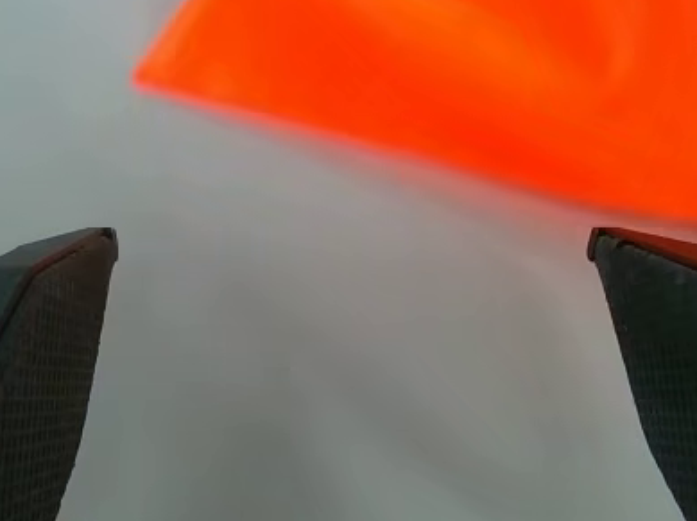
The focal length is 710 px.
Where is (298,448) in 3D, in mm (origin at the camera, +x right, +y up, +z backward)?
(-9, -31, -120)

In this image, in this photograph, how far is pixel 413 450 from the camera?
0.12 meters

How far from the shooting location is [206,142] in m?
0.16

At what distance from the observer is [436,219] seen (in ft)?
0.52

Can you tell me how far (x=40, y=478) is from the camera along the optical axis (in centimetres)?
7.2

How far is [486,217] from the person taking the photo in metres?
0.16

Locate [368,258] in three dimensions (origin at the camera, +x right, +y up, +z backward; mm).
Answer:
(4, 1, -149)

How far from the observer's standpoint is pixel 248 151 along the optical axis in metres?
0.16

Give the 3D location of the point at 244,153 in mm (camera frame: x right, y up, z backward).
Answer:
(-24, 25, -162)

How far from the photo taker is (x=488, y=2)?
198 mm

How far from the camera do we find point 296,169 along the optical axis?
0.16 metres

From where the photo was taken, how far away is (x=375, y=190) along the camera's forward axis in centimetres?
16.0

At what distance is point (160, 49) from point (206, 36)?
1.3cm

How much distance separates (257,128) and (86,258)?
8.6 cm
